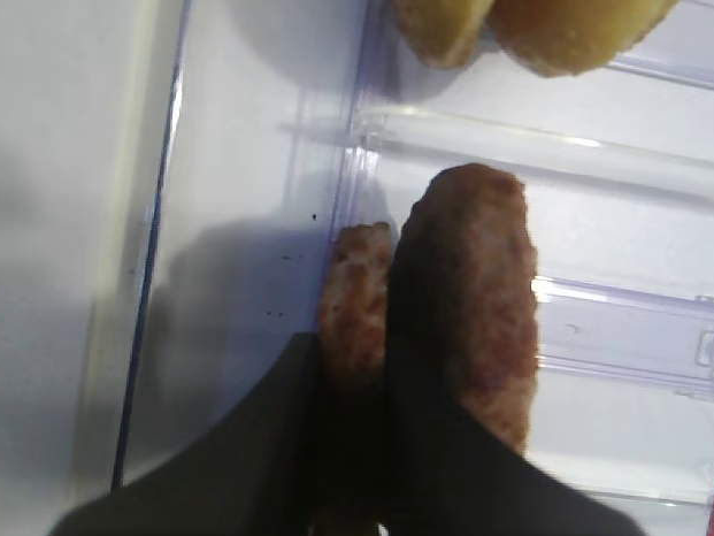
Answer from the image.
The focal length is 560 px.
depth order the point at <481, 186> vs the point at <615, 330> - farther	the point at <615, 330>
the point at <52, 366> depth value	189 millimetres
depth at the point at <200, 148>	187 millimetres
